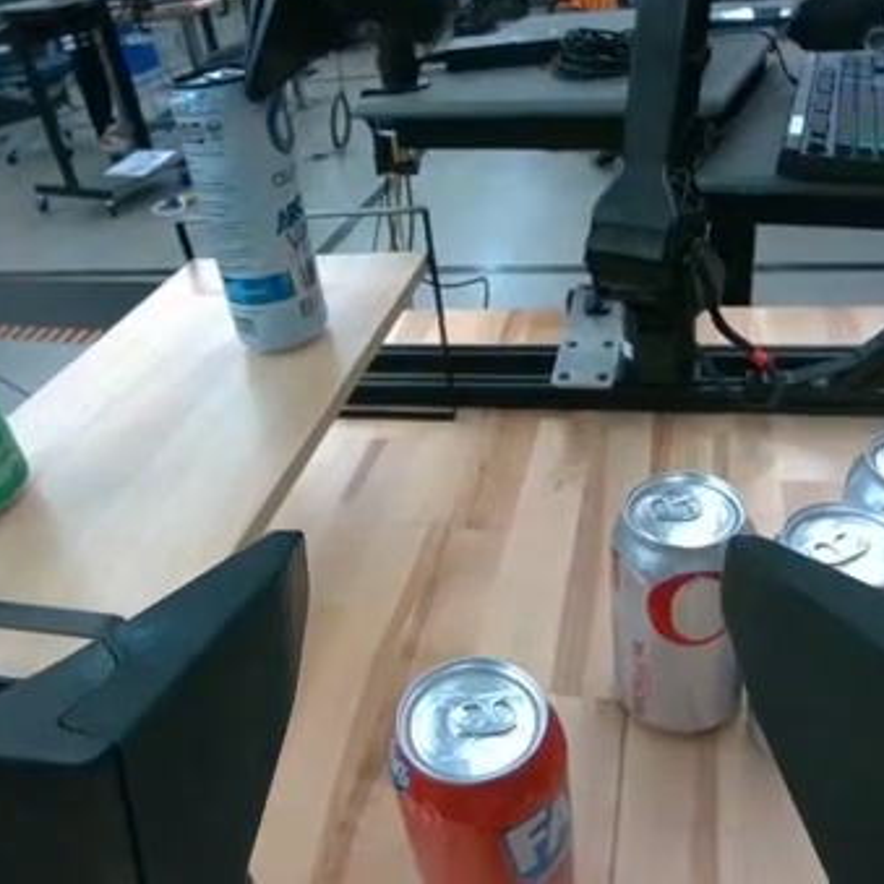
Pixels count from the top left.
(1) If I'm looking through this camera, how far away is the white can @ (233, 129)?
[A] 5.3 inches [B] 9.7 inches [C] 17.6 inches
Solution: C
(2) If I'm looking through this camera, how far away is the tall silver can @ (684, 507)?
[A] 7.0 inches [B] 3.3 inches [C] 1.5 inches [D] 15.0 inches
Solution: D
(3) If I'm looking through this camera, how far away is the red can @ (481, 736)?
[A] 17.7 inches [B] 11.6 inches [C] 7.6 inches
Solution: B
(4) distance the tall silver can @ (684, 507) and the white can @ (233, 129)
[A] 8.1 inches [B] 11.8 inches
Solution: B
